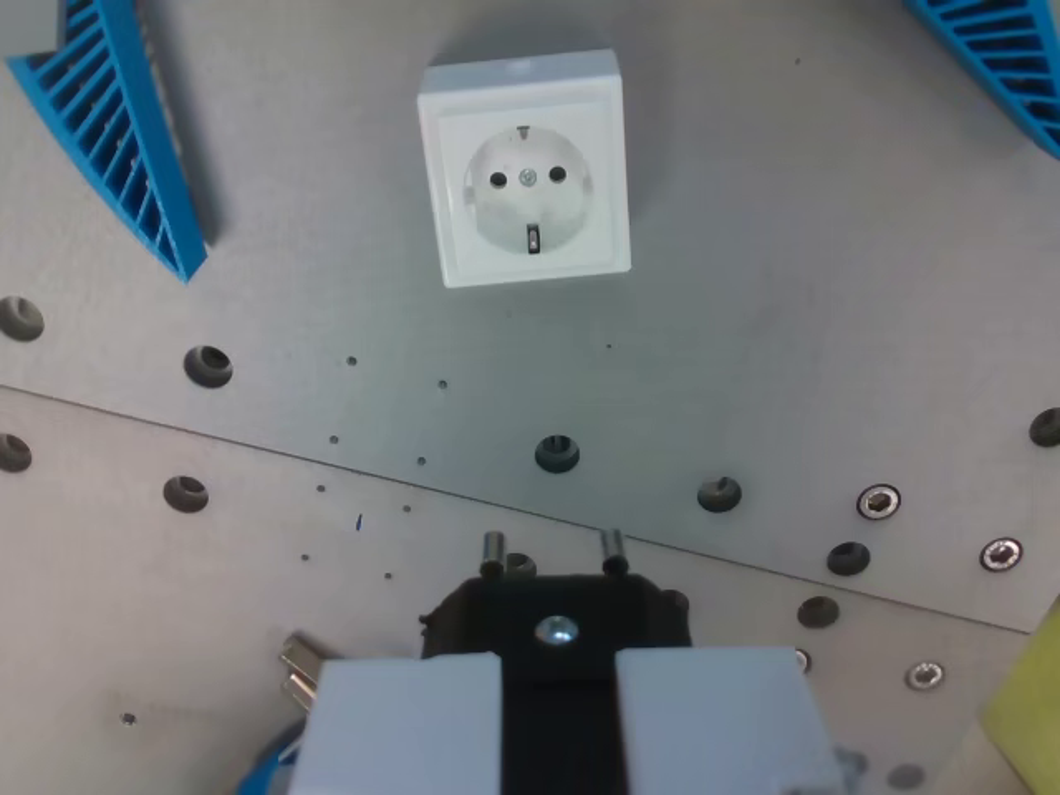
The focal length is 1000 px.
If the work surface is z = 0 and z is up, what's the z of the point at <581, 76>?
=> 4.1 centimetres.
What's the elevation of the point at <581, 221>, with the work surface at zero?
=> 4.7 centimetres.
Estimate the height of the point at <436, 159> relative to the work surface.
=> 5.0 centimetres.
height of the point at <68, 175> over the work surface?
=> 0.0 centimetres.
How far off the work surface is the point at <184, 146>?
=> 0.0 centimetres.
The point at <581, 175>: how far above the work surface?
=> 4.1 centimetres.
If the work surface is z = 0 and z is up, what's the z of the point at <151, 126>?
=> 2.2 centimetres.
